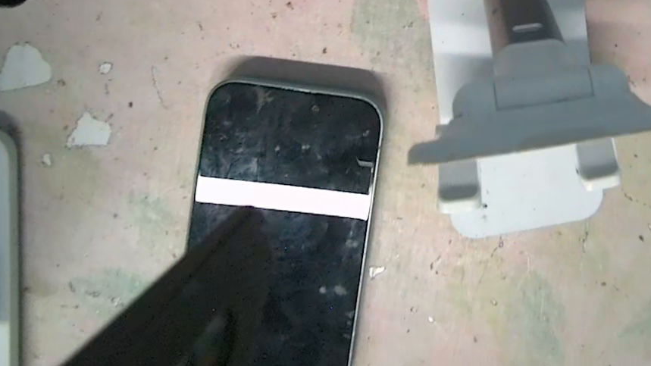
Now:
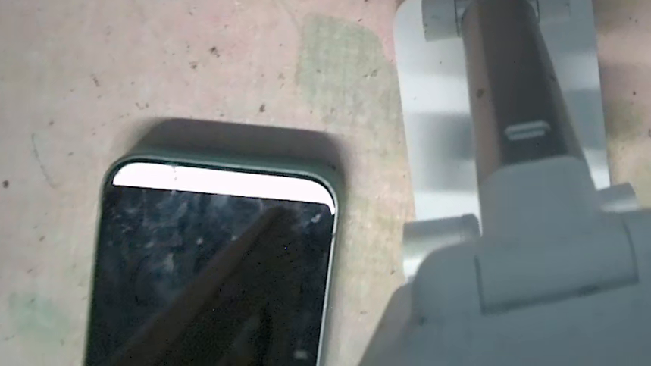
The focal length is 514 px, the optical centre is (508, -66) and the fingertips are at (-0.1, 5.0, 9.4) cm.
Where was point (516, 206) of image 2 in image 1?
[518, 62]
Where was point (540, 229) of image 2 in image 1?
[534, 71]
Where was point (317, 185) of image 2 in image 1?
[367, 106]
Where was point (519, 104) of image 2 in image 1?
[521, 12]
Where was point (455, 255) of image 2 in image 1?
[479, 84]
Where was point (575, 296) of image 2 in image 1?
[554, 103]
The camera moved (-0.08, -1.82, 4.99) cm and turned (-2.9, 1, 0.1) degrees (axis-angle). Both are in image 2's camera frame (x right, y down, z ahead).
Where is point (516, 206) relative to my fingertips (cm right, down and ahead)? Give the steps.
Same point in image 1: (518, 62)
Lens distortion: small
With the camera's turn undone = (518, 62) rotated by (2.9, -1, -0.1) degrees = (509, 35)
Parallax in y = 35 - 206 = -171 px
Pixels from centre = 35 - (-66) = 101 px
Depth = (focal length * move down - pixels from centre * move ahead) / parallax = (514 * (-1.82) - 101 * 4.99) / (-171) = (-935.48 - 503.99) / (-171) = -1439.47 / (-171) = 8.4 cm
Right of the camera: about 0.1 cm
Down from the camera: about 4.2 cm
Offset = (right, down, depth) - fingertips = (0.1, 4.2, 8.4) - (-0.1, 5.0, 9.4) = (0.2, -0.8, -1.0) cm
Between the fingers? maybe
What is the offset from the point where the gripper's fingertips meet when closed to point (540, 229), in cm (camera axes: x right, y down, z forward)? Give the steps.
Same point in image 1: (534, 71)
Lens distortion: small
With the camera's turn undone = (534, 71) rotated by (2.9, -1, -0.1) degrees = (525, 43)
Parallax in y = 43 - 229 = -186 px
Pixels from centre = 43 - (-66) = 109 px
Depth = (focal length * move down - pixels from centre * move ahead) / parallax = (514 * (-1.82) - 109 * 4.99) / (-186) = (-935.48 - 543.91) / (-186) = -1479.39 / (-186) = 8.0 cm
Right of the camera: about 0.5 cm
Down from the camera: about 4.3 cm
Offset = (right, down, depth) - fingertips = (0.5, 4.3, 8.0) - (-0.1, 5.0, 9.4) = (0.6, -0.7, -1.4) cm
Between the fingers? maybe
